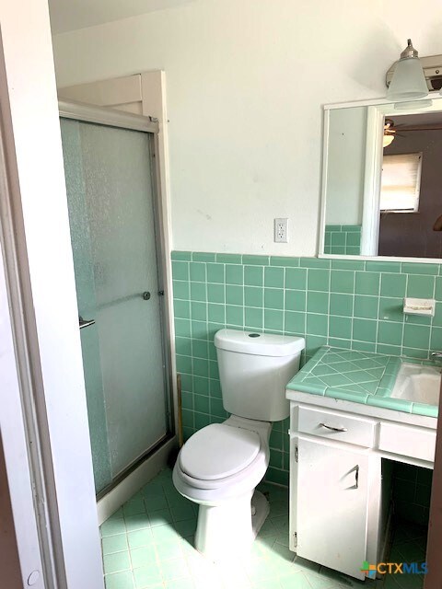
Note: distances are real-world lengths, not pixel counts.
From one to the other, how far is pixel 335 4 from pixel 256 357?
1443mm

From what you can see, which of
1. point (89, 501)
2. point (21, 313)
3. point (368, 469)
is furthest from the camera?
point (368, 469)

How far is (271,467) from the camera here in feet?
7.34

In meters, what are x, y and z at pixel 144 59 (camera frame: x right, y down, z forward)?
(-0.37, -1.12, 2.11)

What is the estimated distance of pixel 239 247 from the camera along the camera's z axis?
2.09 m

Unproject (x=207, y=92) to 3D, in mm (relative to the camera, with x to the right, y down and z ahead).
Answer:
(-61, -923, 2014)

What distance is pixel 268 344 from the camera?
76.0 inches

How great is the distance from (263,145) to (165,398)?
1.41 meters

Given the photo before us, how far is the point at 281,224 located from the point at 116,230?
744 millimetres

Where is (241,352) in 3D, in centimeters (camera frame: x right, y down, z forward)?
(9, 26, 196)

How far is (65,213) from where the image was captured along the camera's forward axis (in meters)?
0.69

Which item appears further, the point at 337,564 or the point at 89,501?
the point at 337,564

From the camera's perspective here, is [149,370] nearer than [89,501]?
No

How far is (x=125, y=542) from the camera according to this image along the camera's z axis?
1.90 metres

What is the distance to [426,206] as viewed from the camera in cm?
172

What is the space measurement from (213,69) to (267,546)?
2091mm

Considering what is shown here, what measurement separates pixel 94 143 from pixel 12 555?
1.61 metres

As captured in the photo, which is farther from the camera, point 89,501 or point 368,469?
point 368,469

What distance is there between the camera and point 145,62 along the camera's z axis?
2.11 m

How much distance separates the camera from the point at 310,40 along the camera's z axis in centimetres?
177

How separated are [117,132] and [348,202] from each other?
1.06m

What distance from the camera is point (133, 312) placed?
2.15 metres

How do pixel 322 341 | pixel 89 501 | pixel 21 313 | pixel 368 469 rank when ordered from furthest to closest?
1. pixel 322 341
2. pixel 368 469
3. pixel 89 501
4. pixel 21 313
